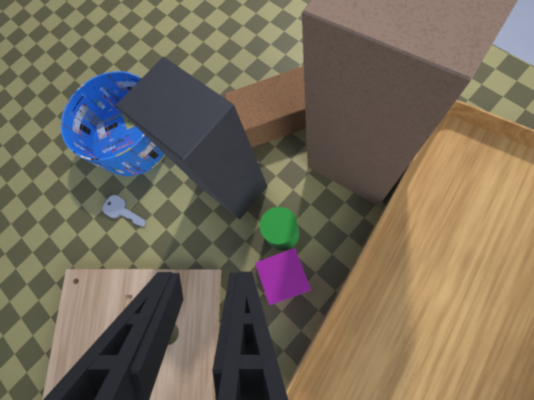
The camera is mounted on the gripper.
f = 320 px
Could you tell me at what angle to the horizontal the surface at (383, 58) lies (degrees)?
90
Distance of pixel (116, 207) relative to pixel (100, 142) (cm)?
7.6
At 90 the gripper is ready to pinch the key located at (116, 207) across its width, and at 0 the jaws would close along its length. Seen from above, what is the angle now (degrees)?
31
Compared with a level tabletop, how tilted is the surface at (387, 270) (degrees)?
0
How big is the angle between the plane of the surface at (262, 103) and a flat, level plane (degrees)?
0
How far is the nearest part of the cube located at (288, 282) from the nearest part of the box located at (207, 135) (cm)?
4.7
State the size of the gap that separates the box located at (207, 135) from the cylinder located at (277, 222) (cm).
2.5
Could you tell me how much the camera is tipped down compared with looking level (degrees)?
72
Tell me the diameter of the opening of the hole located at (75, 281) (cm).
0.6
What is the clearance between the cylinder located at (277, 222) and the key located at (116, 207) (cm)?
11.7
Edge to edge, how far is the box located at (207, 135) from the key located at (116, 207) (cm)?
6.0
